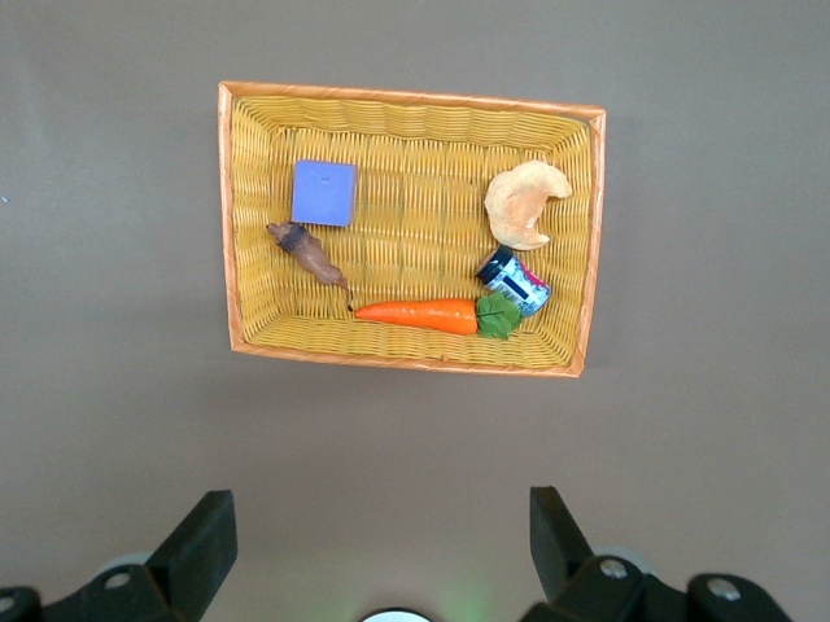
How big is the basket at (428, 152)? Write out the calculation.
Physical size ≈ 39.6 cm
Edge pixels: (224, 218), (599, 243)
Apparent size = √((599 − 224)² + (243 − 218)²) = 376 px
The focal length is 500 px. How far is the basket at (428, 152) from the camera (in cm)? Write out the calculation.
Distance from the camera = focal length × physical size / apparent size = 500 × 39.6 / 376 = 52.7 cm
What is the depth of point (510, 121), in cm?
52.1
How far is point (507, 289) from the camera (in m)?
0.56
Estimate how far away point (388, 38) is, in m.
0.55
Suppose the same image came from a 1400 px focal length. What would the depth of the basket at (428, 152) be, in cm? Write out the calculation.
Distance from the camera = focal length × physical size / apparent size = 1400 × 39.6 / 376 = 147.4 cm
